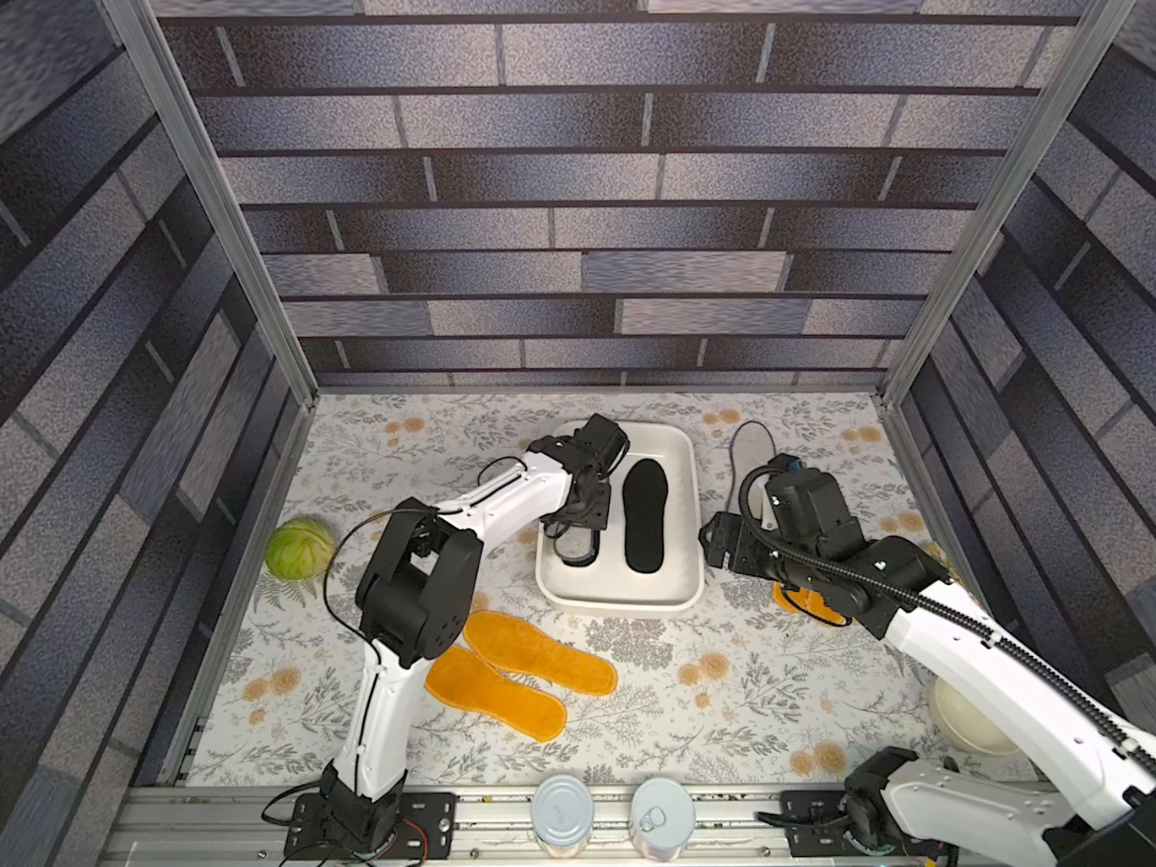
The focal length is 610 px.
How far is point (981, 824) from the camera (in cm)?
53.9
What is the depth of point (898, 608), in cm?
50.8
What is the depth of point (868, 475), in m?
1.11
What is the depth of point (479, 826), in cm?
77.3
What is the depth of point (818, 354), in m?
1.22
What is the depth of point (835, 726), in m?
0.83
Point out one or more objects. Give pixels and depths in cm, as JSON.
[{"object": "black foam insole", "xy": [646, 484], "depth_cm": 108.0}, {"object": "orange fuzzy insole", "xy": [503, 642], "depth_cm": 89.9}, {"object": "black corrugated cable conduit", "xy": [822, 576], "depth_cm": 57.8}, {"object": "green cabbage", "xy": [301, 547], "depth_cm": 91.7}]
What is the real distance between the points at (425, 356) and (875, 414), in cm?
89.4
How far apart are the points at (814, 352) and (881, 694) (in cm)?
64.5
